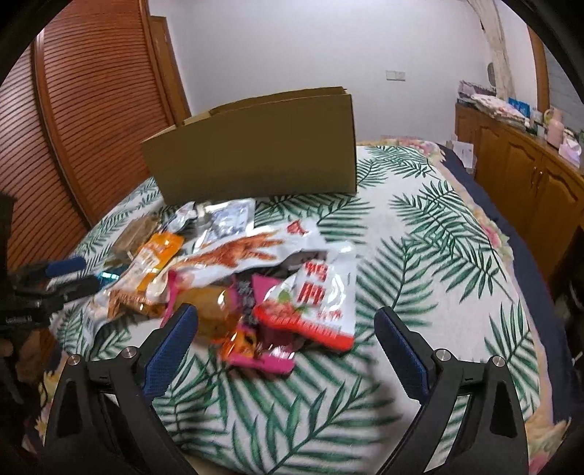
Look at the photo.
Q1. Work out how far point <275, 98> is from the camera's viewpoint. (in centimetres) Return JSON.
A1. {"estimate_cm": 40.0}

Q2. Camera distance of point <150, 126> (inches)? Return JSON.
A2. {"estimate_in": 35.2}

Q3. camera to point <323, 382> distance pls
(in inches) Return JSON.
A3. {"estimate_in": 4.6}

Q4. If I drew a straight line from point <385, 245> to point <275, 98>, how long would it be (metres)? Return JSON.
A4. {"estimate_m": 0.384}

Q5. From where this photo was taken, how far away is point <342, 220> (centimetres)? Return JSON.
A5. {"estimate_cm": 22.9}

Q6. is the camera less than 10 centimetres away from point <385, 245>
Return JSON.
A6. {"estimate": false}

